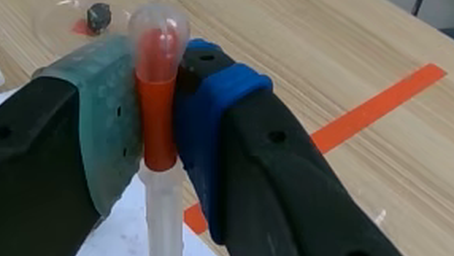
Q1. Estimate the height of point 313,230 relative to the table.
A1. 263 millimeters.

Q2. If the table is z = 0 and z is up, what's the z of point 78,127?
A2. 247 millimeters.

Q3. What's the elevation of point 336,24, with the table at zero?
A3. 0 millimeters.

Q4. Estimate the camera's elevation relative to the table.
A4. 317 millimeters.

